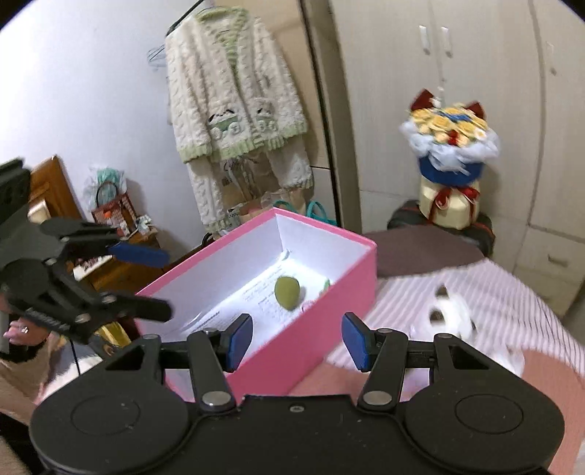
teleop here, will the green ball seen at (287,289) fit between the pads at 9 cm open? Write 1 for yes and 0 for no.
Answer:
1
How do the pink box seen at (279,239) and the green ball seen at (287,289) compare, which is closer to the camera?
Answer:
The green ball
